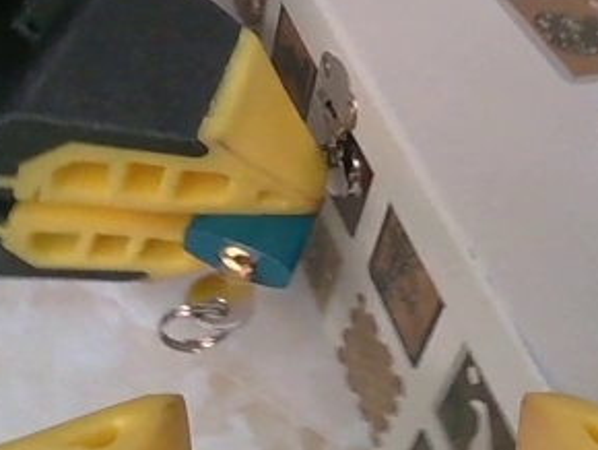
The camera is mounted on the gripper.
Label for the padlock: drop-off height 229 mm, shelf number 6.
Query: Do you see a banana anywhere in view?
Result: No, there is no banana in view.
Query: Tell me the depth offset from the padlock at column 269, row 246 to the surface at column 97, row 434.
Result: around -90 mm
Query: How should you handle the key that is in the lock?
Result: Grip the key by its head and turn it gently, without bending it sideways.
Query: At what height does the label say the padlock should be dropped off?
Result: The label gives a drop-off height of 229 mm.
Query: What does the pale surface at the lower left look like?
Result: It is a smooth, whitish surface with faint beige, marble-like patches.
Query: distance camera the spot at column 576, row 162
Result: around 161 mm
